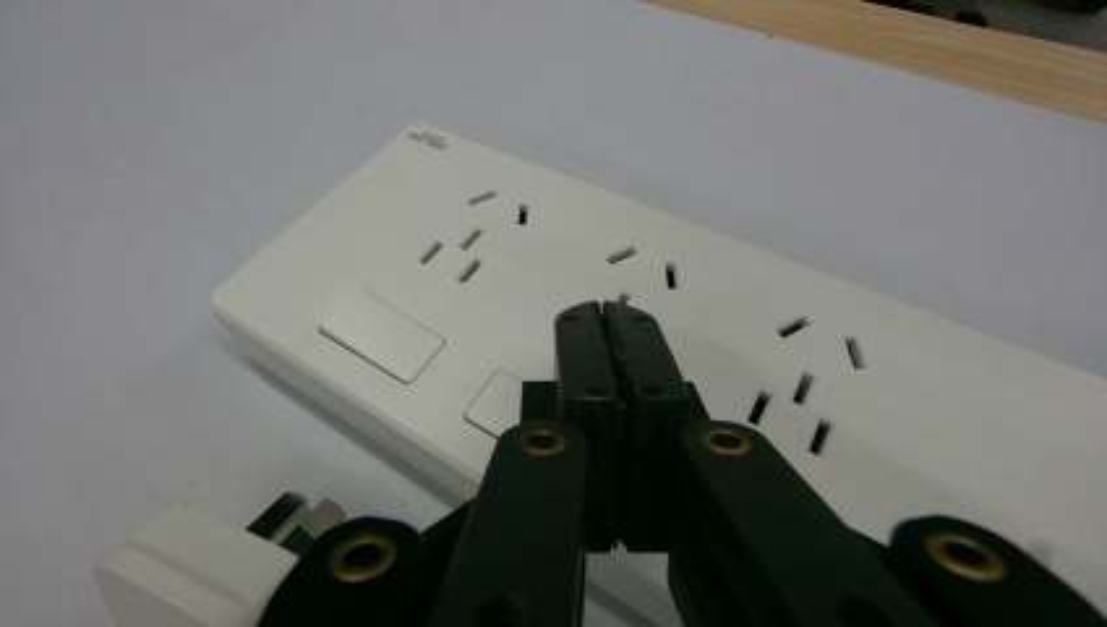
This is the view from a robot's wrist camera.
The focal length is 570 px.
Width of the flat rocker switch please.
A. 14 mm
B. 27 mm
A.
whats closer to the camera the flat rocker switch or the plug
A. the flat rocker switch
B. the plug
B.
